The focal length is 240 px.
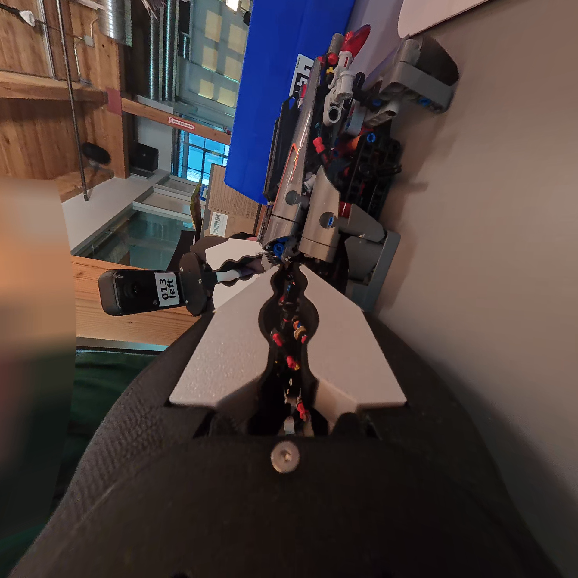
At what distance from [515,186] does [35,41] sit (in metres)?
5.17

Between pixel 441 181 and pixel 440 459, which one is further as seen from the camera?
pixel 441 181

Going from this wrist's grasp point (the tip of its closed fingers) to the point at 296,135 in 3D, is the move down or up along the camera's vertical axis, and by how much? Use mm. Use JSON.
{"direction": "up", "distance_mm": 73}

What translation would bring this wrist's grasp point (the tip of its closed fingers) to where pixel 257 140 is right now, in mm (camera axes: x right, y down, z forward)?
(-41, -176, 158)

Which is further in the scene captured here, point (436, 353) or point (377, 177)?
point (377, 177)

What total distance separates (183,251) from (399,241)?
135.9cm

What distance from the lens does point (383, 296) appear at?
13.5cm

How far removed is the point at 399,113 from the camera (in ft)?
0.49

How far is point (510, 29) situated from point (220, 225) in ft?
2.12

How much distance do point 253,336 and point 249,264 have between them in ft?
0.55

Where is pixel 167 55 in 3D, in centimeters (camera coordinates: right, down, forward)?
(-240.4, -462.1, 480.0)

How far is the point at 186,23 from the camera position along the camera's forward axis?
4912 mm

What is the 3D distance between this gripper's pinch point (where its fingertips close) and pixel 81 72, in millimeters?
5830

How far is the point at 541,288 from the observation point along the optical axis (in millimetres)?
70

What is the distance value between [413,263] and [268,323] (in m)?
0.08

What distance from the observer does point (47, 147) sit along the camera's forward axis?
3401 mm

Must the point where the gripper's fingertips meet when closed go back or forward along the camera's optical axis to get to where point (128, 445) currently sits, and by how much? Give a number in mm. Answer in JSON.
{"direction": "back", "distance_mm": 98}

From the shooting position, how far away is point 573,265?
6.5 cm

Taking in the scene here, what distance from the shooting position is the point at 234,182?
0.33 meters

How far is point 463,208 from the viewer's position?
9.8cm

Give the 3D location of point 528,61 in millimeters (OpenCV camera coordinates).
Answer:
(84, -79, 85)

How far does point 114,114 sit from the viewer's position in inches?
161.10

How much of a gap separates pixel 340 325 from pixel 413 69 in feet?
0.37

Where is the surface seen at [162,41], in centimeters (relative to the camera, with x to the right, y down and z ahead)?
(-235.3, -459.2, 450.8)

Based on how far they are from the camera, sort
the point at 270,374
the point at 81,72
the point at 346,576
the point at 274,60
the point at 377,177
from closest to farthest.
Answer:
the point at 346,576, the point at 270,374, the point at 377,177, the point at 274,60, the point at 81,72

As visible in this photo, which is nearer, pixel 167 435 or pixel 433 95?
pixel 167 435

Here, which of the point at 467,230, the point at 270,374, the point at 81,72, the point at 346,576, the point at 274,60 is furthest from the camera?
the point at 81,72
